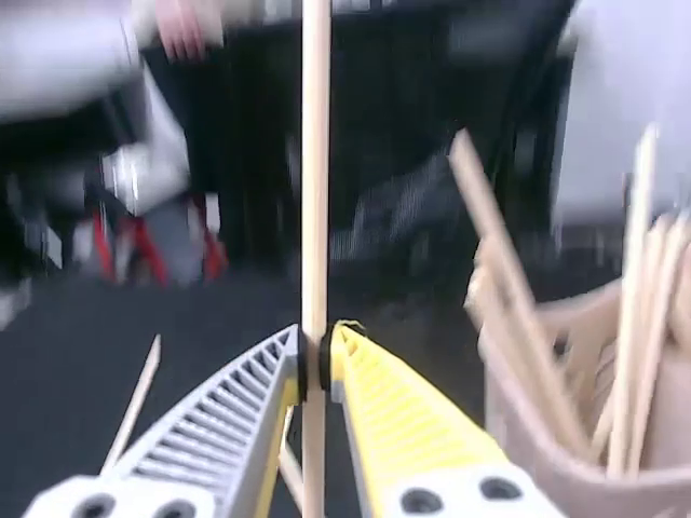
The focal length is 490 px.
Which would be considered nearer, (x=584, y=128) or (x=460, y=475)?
(x=460, y=475)

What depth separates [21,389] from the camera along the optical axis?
42.7cm

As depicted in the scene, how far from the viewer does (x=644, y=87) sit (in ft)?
3.989

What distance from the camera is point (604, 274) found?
1.490 ft

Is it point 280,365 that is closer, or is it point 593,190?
point 280,365

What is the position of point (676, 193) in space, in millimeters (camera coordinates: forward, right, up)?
(1233, 859, 147)

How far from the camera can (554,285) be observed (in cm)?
45.0

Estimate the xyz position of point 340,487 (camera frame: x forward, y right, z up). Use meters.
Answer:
(0.315, 0.004, -0.150)

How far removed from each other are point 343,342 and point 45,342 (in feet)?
1.501

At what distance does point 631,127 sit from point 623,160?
0.295 feet

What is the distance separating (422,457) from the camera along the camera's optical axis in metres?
0.083

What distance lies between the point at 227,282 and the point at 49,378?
18.2cm

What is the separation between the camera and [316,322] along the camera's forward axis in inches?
5.07

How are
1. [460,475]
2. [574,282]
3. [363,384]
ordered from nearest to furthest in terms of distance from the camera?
1. [460,475]
2. [363,384]
3. [574,282]

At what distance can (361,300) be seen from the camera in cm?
46.7

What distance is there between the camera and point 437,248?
60.7 centimetres

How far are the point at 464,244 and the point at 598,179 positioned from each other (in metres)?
0.993

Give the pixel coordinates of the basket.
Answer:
[540,442]
